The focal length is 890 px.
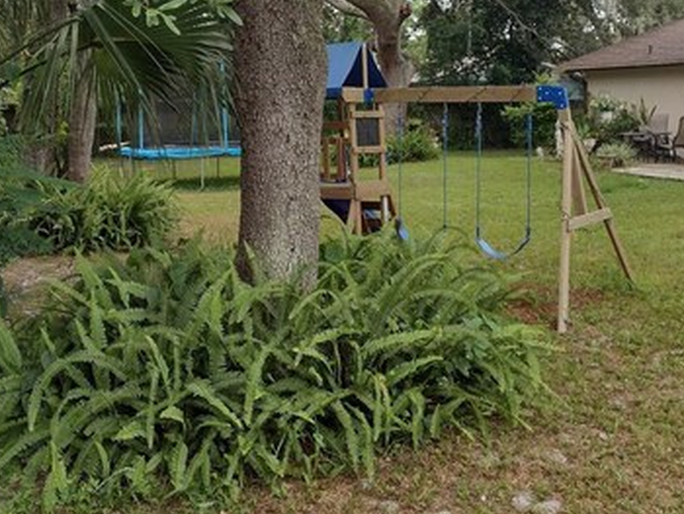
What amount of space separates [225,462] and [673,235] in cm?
697

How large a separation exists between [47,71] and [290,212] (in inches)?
53.7

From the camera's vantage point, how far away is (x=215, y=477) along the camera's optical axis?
3.42 m

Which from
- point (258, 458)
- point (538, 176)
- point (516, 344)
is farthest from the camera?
point (538, 176)

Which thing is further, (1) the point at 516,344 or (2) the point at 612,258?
(2) the point at 612,258

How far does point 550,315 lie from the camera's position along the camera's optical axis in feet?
20.0

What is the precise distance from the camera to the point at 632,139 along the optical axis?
61.1ft

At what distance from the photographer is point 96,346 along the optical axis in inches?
145

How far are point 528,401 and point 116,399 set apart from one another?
6.24 feet

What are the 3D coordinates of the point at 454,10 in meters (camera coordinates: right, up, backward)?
(3.09, 6.77, -24.17)

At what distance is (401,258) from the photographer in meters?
4.83

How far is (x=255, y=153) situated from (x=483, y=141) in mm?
19446

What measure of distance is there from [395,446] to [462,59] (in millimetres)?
21539

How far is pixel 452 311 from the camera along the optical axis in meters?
4.22

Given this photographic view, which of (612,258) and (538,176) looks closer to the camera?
(612,258)

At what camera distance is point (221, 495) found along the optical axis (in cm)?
336

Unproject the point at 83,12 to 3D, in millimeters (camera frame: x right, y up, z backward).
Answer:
(-1225, 1153, -4063)

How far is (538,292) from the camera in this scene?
6767 millimetres

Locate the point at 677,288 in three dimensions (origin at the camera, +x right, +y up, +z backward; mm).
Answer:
(2493, -221, -6856)

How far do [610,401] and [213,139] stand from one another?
8.41 ft

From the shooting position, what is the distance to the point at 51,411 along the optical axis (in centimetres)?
361

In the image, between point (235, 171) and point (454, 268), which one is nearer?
point (454, 268)

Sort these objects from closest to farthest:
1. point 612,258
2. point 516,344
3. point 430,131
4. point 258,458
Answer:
point 258,458, point 516,344, point 612,258, point 430,131
